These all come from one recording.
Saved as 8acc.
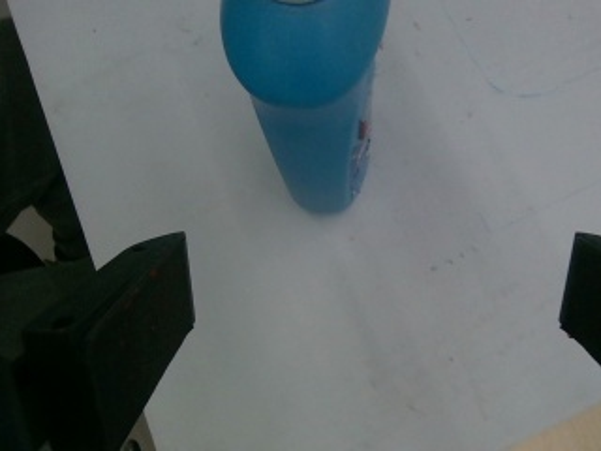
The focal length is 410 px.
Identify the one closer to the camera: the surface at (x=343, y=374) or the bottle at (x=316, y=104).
In the depth comparison of the surface at (x=343, y=374) and the bottle at (x=316, y=104), the closer one is the bottle at (x=316, y=104).
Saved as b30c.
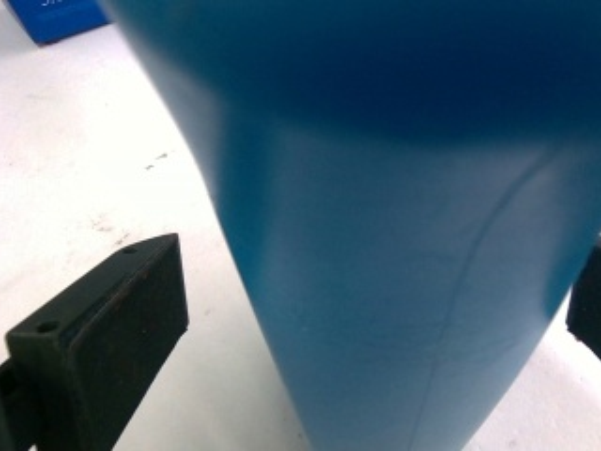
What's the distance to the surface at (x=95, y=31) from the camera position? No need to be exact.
The picture puts the surface at (x=95, y=31) at a depth of 355 mm.
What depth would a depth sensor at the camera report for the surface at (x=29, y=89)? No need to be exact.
Looking through the camera, the surface at (x=29, y=89) is about 307 mm away.
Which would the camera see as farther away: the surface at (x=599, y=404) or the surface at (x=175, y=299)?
As for the surface at (x=599, y=404) and the surface at (x=175, y=299), the farther away is the surface at (x=599, y=404).
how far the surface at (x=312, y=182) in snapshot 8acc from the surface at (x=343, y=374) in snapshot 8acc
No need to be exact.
In the real scene, the surface at (x=312, y=182) in snapshot 8acc and the surface at (x=343, y=374) in snapshot 8acc are separated by 129 mm, point to point.
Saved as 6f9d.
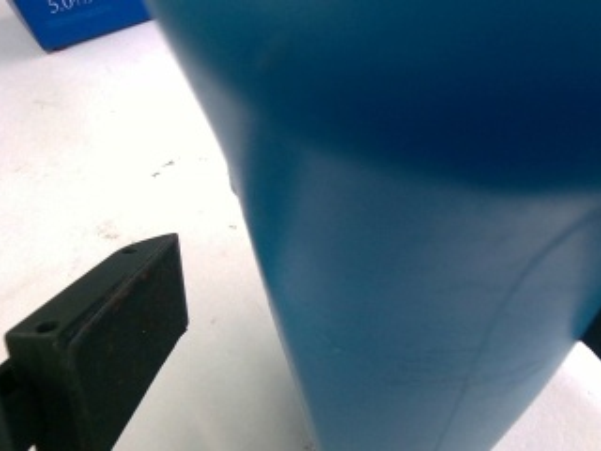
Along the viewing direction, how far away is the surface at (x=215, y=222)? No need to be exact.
The surface at (x=215, y=222) sits 218 mm from the camera.
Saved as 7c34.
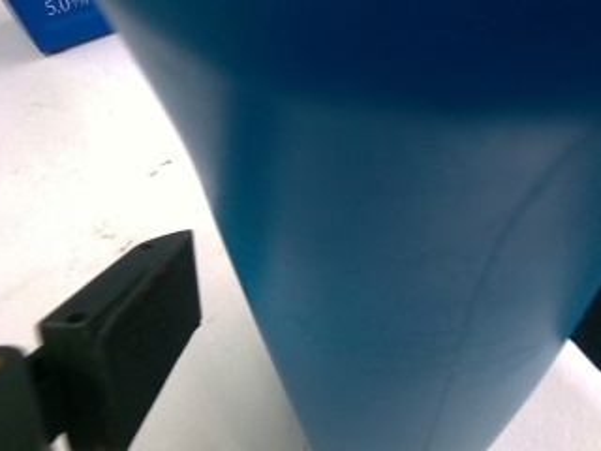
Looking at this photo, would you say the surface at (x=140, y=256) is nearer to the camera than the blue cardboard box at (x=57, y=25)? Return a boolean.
True
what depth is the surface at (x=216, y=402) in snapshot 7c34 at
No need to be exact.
The distance from the camera to the surface at (x=216, y=402) in snapshot 7c34 comes out to 157 mm.
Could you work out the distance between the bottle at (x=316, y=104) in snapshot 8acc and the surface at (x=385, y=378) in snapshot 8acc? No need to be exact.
The vector from the bottle at (x=316, y=104) in snapshot 8acc to the surface at (x=385, y=378) in snapshot 8acc has a length of 190 mm.
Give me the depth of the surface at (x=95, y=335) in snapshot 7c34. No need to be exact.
The surface at (x=95, y=335) in snapshot 7c34 has a depth from the camera of 60 mm.
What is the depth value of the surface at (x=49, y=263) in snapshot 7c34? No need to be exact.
Along the camera's viewing axis, the surface at (x=49, y=263) in snapshot 7c34 is 209 mm out.
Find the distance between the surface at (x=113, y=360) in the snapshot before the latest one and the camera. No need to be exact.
Looking through the camera, the surface at (x=113, y=360) in the snapshot before the latest one is about 71 mm away.
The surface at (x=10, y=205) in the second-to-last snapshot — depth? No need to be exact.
The camera sees the surface at (x=10, y=205) in the second-to-last snapshot at a depth of 239 mm.
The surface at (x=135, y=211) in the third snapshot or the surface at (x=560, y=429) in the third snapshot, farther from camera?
When the surface at (x=135, y=211) in the third snapshot and the surface at (x=560, y=429) in the third snapshot are compared by camera distance, the farther is the surface at (x=135, y=211) in the third snapshot.
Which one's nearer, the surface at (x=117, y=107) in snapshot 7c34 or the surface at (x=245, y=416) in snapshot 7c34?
Measured from the camera, the closer of the surface at (x=117, y=107) in snapshot 7c34 and the surface at (x=245, y=416) in snapshot 7c34 is the surface at (x=245, y=416) in snapshot 7c34.
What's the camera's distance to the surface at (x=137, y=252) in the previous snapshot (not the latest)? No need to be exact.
The surface at (x=137, y=252) in the previous snapshot (not the latest) is at a depth of 86 mm.
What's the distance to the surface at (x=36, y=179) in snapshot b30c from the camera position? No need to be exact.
Relative to the camera, the surface at (x=36, y=179) in snapshot b30c sits at a depth of 247 mm.
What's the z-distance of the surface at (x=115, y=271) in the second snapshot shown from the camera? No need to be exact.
In camera coordinates, the surface at (x=115, y=271) in the second snapshot shown has a depth of 78 mm.
